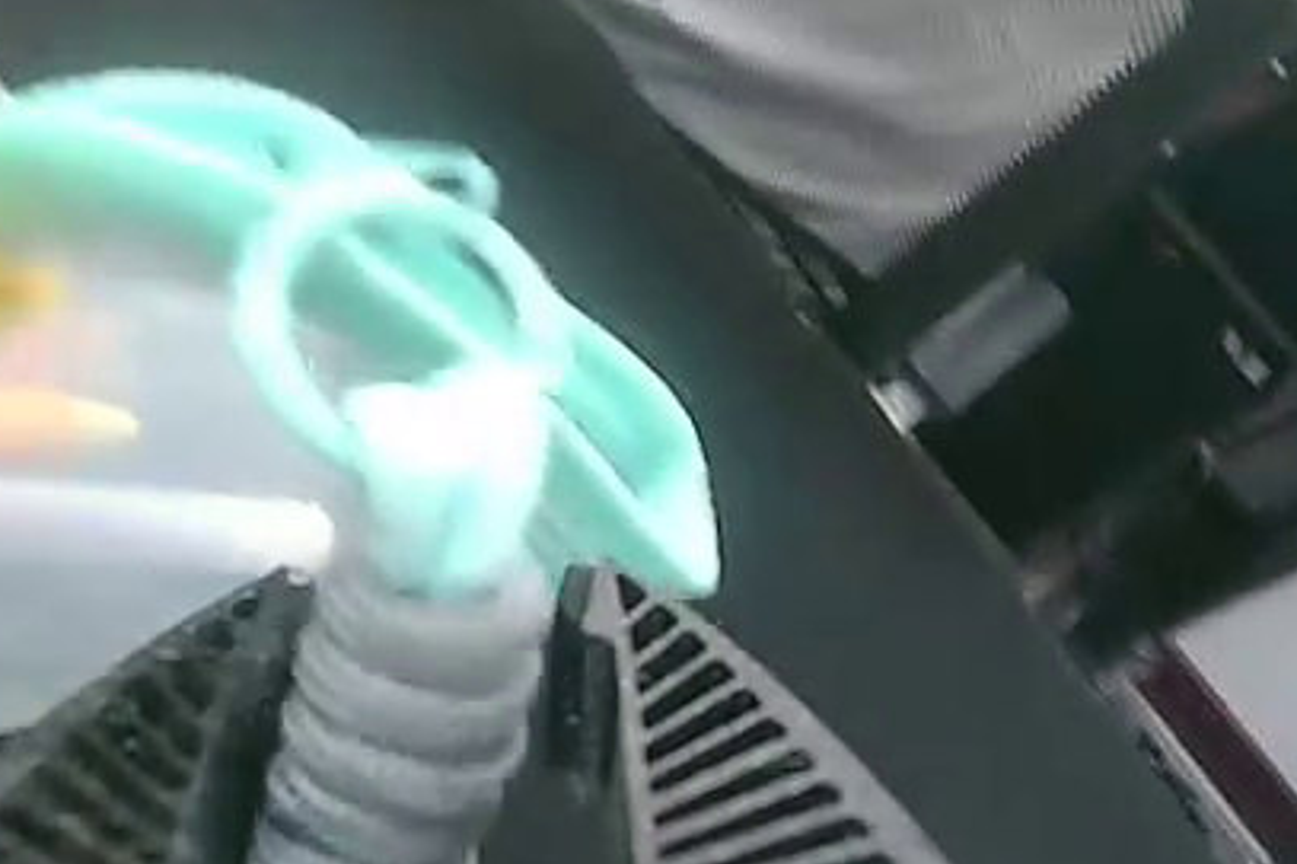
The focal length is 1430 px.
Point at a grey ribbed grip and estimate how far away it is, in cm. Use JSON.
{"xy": [409, 706], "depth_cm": 11.6}
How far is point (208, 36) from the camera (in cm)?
44.5
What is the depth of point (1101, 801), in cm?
47.0
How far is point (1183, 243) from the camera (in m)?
1.353
